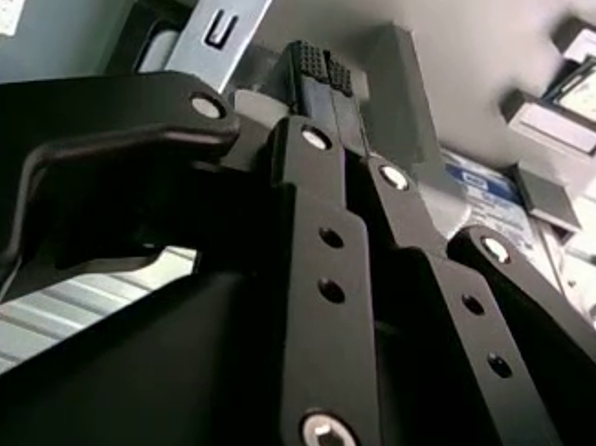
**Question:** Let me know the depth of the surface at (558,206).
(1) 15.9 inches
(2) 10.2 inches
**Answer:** (1)

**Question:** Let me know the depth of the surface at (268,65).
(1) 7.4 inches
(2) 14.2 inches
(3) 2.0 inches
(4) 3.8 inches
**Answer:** (2)

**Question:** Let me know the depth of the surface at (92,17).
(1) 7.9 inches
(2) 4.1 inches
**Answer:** (1)

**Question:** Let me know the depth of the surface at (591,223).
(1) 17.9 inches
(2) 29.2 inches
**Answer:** (1)

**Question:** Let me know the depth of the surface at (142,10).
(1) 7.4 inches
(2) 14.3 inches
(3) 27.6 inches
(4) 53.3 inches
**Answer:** (1)

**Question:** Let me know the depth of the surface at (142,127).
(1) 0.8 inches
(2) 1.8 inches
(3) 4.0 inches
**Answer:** (3)

